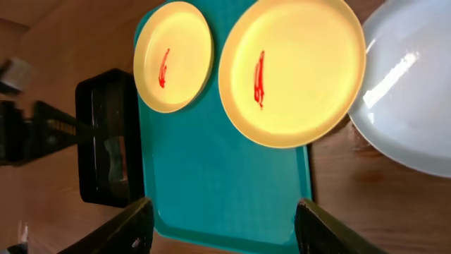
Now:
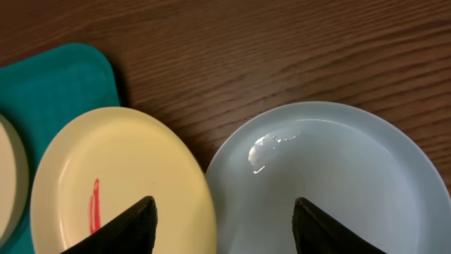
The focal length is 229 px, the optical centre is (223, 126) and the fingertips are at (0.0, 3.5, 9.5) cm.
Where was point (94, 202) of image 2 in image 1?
[258, 68]
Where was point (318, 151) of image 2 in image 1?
out of view
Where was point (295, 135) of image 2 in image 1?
out of view
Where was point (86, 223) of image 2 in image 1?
[252, 82]
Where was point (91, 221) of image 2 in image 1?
[256, 81]
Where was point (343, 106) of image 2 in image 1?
out of view
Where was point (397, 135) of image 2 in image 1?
out of view
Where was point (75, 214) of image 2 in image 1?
[244, 76]
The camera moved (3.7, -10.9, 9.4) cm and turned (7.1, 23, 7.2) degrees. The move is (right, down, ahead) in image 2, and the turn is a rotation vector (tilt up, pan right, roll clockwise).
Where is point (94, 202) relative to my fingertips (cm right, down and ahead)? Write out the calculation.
In image 1: (258, 68)
Lens distortion: small
Corrected for the turn = (258, 68) rotated by (-7.1, -23, -7.2) degrees = (159, 99)
Shift in y = 99 - 202 = -103 px
Pixels from centre = 99 - 126 = -27 px
Depth = (focal length · move down - pixels from centre · move ahead) / shift = (229 · (-10.9) - (-27) · 9.4) / (-103) = (-2496.1 - (-253.8)) / (-103) = -2242.3 / (-103) = 21.8 cm
Right of the camera ≈ -12.4 cm
Down from the camera ≈ 7.4 cm
From the fingertips = (right, down, depth) - fingertips = (-12.4, 7.4, 21.8) - (0.0, 3.5, 9.5) = (-12.4, 3.9, 12.3) cm
Is that point where the fingertips would close? no
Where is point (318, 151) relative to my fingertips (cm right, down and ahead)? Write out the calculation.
In image 1: out of view, so can't triangulate
Estimated depth ≈ 18.6 cm
Right of the camera = (x - centre x) · depth / focal length = (318 - 223) · 18.6 / 229 = 7.7 cm
Down from the camera = (y - centre y) · depth / focal length = (151 - 126) · 18.6 / 229 = 2.0 cm
From the fingertips = (right, down, depth) - fingertips = (7.7, 2.0, 18.6) - (0.0, 3.5, 9.5) = (7.7, -1.5, 9.1) cm
Is that point where the fingertips would close? no
